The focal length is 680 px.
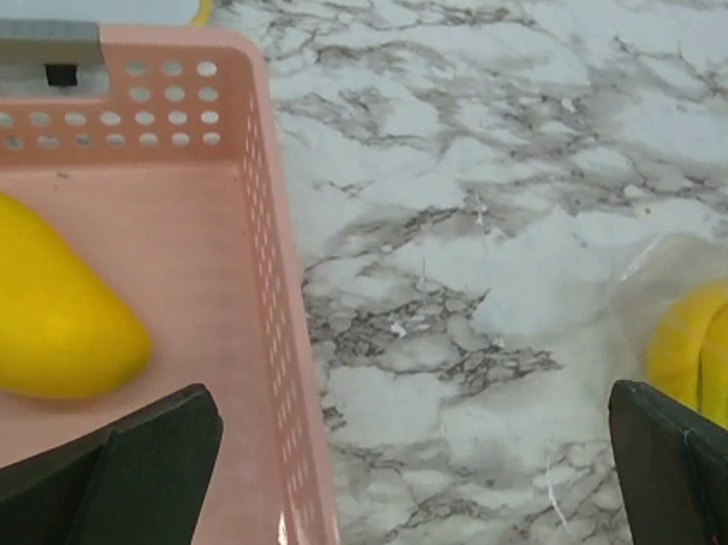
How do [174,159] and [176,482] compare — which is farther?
[174,159]

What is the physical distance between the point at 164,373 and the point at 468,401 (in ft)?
0.482

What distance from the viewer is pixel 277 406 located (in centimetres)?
30.6

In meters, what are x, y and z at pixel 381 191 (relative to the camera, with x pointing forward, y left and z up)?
(0.387, -0.011, 0.045)

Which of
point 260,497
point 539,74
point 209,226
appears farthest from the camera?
point 539,74

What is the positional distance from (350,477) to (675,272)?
9.26 inches

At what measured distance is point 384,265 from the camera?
366 mm

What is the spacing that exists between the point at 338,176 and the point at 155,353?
138 millimetres

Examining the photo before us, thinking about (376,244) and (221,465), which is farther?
(376,244)

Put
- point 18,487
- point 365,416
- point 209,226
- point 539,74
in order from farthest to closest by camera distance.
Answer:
point 539,74, point 209,226, point 365,416, point 18,487

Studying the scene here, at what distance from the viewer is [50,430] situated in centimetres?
30.2

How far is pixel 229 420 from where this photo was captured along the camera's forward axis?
315 mm

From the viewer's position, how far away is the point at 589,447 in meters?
0.338

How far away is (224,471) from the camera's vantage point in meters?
0.305

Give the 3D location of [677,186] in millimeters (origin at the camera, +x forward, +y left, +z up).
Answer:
(428, -206, 57)

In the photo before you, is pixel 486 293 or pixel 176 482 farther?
pixel 486 293

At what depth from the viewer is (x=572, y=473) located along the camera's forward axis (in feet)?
1.083

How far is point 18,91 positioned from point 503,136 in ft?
0.879

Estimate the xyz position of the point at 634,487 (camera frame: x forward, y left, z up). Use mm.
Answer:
(125, -53, -42)

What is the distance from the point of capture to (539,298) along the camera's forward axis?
0.372 m

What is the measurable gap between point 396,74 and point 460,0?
0.087 meters

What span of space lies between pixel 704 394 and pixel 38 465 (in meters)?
0.299

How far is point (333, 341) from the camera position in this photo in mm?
342
